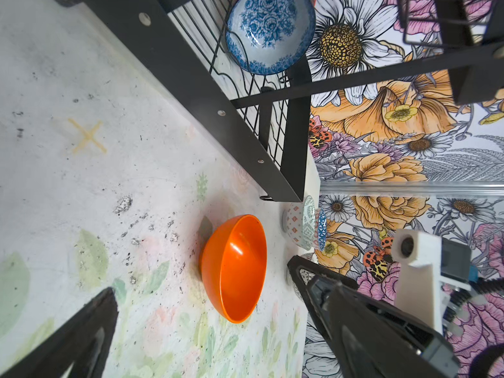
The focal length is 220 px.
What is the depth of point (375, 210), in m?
0.827
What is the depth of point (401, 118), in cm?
58.9
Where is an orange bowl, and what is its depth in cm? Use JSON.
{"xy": [233, 269], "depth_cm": 28.8}
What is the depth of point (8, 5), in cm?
13.1
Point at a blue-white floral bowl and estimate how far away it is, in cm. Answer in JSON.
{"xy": [270, 32], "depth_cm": 33.1}
